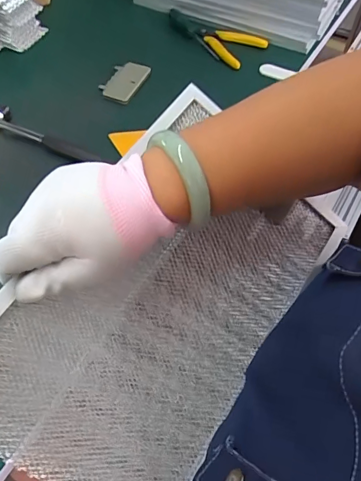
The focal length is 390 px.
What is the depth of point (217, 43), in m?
0.65
